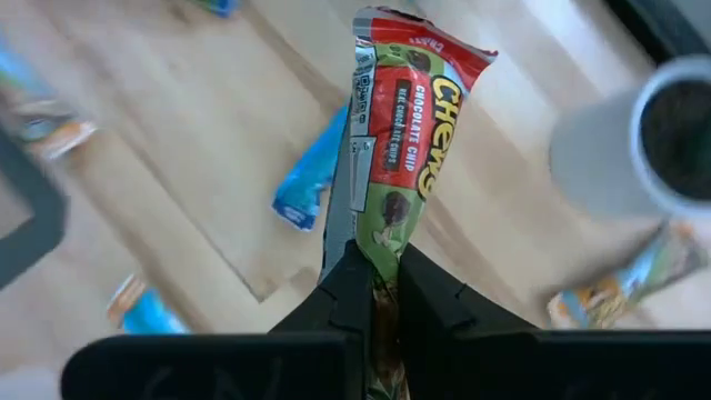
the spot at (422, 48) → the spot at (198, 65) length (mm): 217
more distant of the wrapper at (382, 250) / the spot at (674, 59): spot at (674, 59)
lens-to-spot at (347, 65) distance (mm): 267
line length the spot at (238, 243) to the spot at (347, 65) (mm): 151
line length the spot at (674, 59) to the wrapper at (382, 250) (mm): 342
